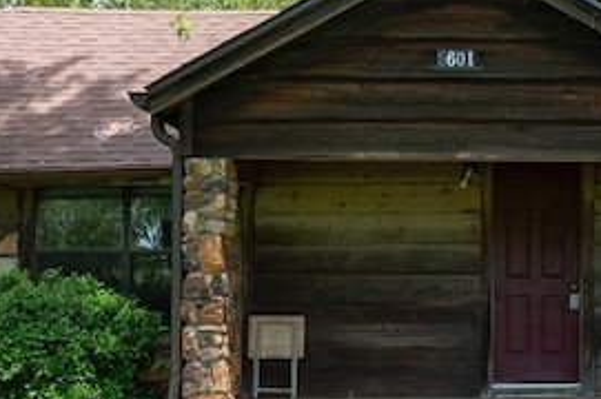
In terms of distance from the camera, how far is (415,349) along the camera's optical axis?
9210mm

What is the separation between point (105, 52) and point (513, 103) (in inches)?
247

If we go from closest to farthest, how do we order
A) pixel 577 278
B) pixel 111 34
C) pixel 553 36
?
pixel 553 36
pixel 577 278
pixel 111 34

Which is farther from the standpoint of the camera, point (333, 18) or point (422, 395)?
point (422, 395)

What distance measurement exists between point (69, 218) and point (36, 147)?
0.80 metres

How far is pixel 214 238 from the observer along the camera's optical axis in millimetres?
7622

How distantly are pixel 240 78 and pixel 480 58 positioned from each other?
1.96 metres

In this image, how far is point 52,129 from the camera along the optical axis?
33.2 ft

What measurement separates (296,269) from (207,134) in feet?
7.54

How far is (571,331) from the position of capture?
9013mm

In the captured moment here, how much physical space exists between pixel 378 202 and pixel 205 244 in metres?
2.44

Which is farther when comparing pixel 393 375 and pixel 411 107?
pixel 393 375

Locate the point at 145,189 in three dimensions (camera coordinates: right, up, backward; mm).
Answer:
(-1585, 78, -9892)

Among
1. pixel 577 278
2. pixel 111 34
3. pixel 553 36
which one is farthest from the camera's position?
pixel 111 34

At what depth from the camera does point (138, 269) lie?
991 centimetres

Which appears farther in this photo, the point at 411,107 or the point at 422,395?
the point at 422,395

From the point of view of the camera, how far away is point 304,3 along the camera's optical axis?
7.30 meters

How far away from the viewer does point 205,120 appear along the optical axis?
771 centimetres

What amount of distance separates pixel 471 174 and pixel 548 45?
211cm

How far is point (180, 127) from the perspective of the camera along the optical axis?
776 centimetres

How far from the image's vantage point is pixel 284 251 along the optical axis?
9546mm

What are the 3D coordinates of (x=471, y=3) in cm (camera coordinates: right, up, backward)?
(142, 161, -752)

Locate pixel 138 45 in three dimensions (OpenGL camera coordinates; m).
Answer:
(-1.97, 1.89, -12.10)
